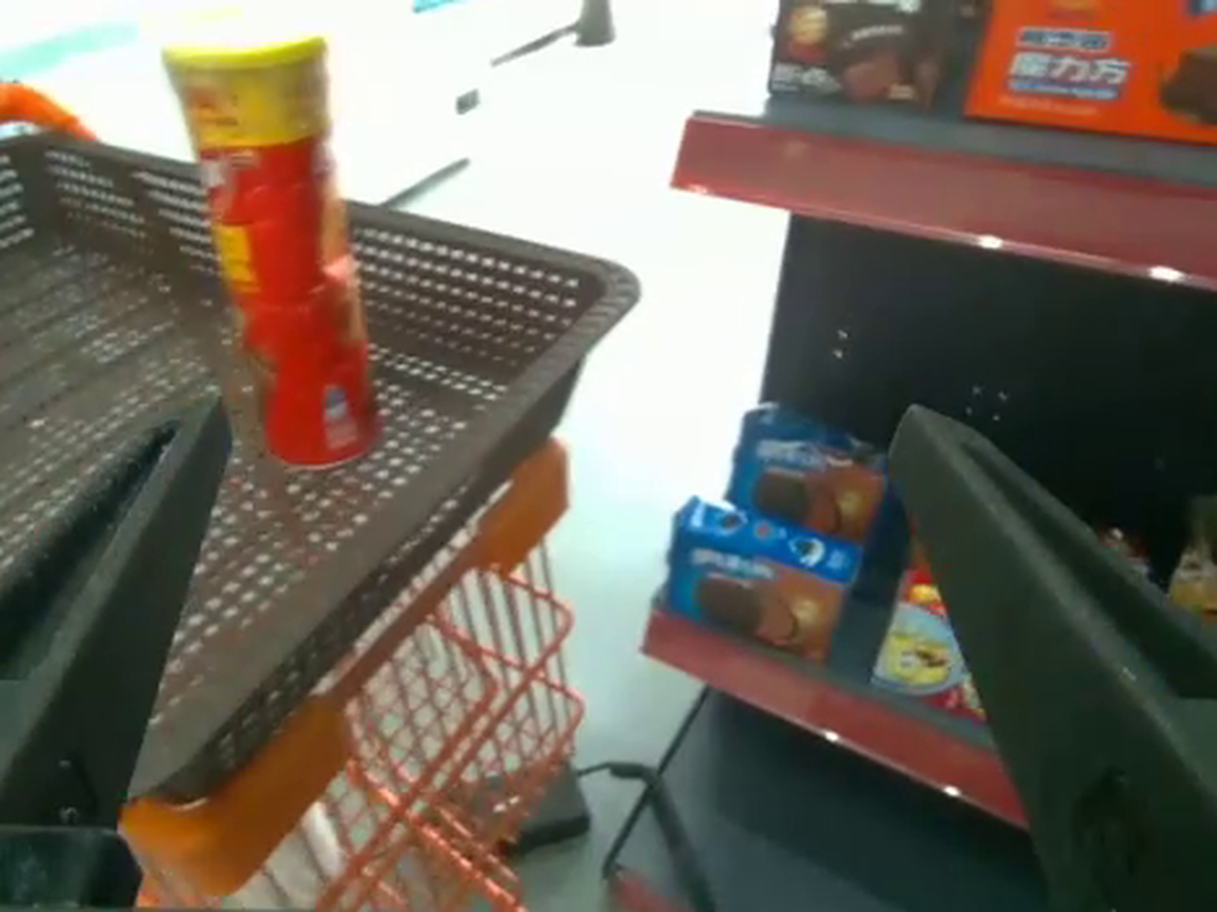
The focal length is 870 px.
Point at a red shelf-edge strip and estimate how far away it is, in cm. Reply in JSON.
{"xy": [1213, 238], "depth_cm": 37.1}
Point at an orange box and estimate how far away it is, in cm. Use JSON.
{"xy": [1174, 69], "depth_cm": 39.1}
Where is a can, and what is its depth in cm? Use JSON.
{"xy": [246, 76], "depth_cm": 30.9}
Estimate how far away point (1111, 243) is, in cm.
38.7
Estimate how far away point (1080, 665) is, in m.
0.09
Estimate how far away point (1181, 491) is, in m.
0.61
